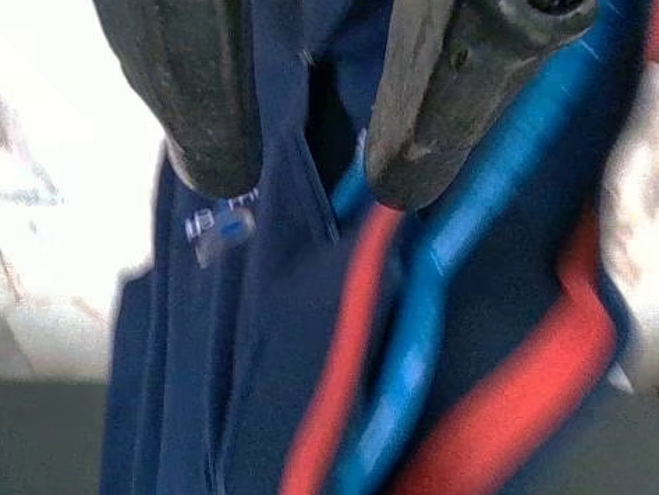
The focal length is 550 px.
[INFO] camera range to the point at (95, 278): 39 inches
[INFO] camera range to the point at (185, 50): 2 inches
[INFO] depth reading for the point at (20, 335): 42 inches
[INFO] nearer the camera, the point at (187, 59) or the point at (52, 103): The point at (187, 59)
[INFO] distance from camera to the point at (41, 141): 34 inches
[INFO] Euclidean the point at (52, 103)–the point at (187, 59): 35 inches
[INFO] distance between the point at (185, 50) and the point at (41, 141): 37 inches
